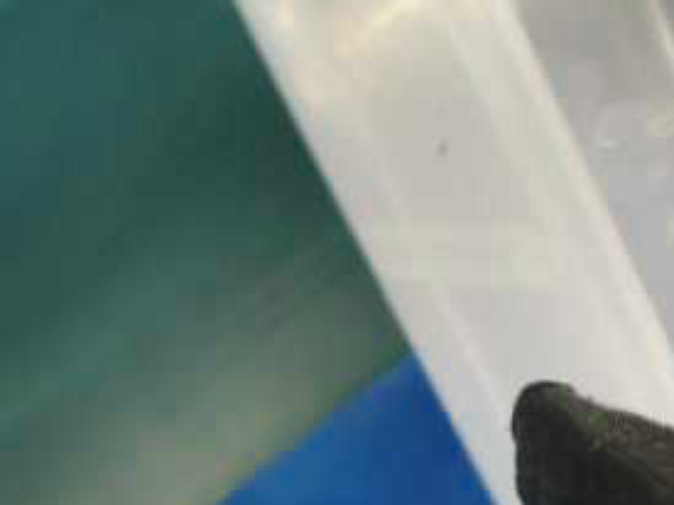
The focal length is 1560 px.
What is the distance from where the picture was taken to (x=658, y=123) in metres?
0.32

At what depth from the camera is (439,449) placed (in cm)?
34.0

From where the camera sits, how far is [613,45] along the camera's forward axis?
315 mm

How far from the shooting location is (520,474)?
16.6 cm

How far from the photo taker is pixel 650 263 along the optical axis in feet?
1.05

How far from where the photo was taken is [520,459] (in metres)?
0.17
